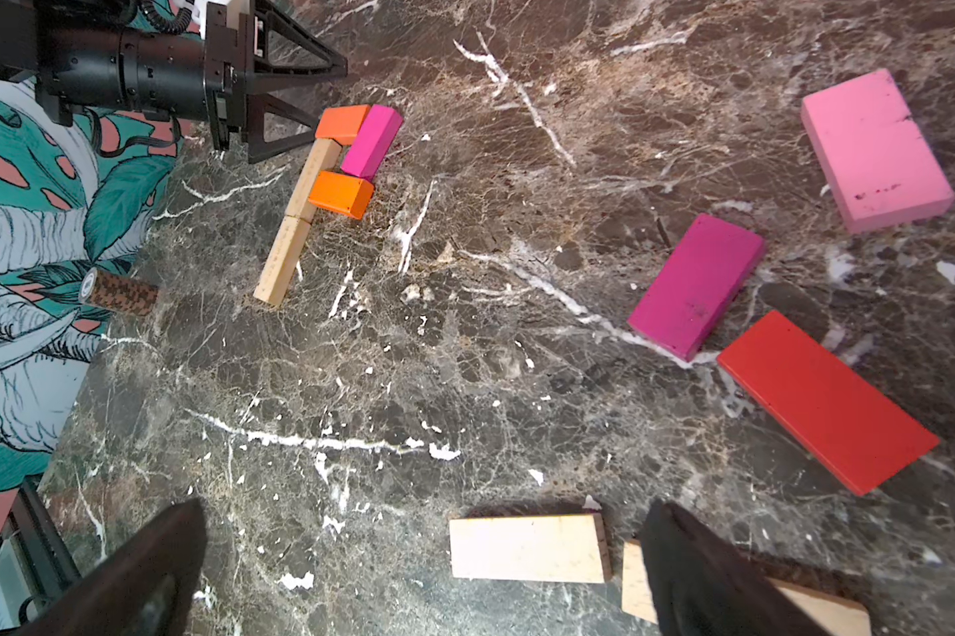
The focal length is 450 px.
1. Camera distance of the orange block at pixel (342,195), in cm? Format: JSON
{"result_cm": 37.4}
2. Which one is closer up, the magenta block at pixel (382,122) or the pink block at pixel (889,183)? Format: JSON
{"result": "pink block"}
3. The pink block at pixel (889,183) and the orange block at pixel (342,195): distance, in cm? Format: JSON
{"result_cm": 31.9}
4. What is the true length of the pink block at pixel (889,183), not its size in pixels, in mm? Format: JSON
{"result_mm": 62}
